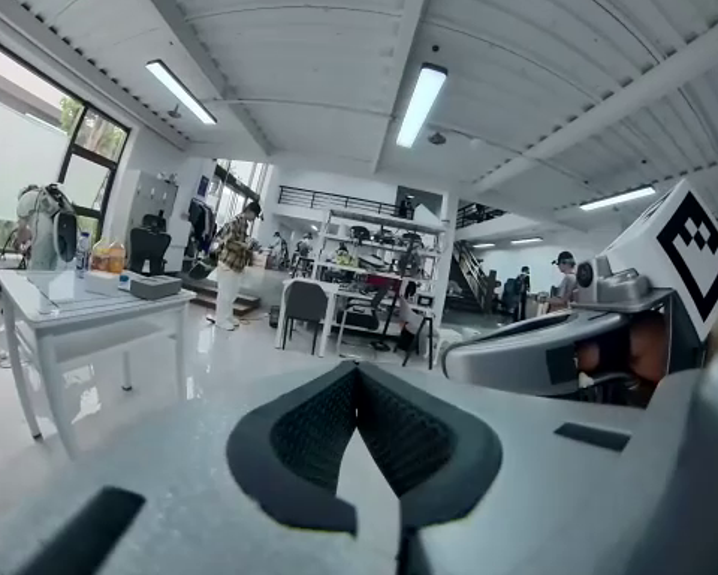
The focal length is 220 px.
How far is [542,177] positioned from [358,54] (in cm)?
322.8

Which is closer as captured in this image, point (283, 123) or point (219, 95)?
point (219, 95)

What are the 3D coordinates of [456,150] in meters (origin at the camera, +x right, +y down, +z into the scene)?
(1.418, -1.890, 2.690)

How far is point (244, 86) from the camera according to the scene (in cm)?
181.6

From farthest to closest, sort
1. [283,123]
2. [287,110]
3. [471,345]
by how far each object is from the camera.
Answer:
[283,123], [287,110], [471,345]

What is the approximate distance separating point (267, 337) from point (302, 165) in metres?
2.939

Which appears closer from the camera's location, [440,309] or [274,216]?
[440,309]

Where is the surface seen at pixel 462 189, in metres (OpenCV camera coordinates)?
(1.915, -1.728, 3.652)

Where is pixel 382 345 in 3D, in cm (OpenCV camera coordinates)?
(32.9, 82.5, 322.9)

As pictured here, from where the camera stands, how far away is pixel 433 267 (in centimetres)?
363.2

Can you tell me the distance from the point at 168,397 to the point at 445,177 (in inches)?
182.24

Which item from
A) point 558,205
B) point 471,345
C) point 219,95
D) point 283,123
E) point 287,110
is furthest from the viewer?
point 558,205

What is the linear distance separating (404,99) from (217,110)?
265.8 cm

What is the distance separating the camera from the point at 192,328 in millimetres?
2325

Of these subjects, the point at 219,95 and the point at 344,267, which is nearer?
the point at 219,95

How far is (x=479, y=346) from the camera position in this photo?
13.7 centimetres

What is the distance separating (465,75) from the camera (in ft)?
4.502

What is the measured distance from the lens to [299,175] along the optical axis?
4424 millimetres

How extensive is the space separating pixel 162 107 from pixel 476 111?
449.9 cm

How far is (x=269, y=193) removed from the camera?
14.521 feet

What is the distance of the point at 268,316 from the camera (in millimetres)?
3556

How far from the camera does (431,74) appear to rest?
1.138m

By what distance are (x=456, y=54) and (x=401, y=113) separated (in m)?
1.032
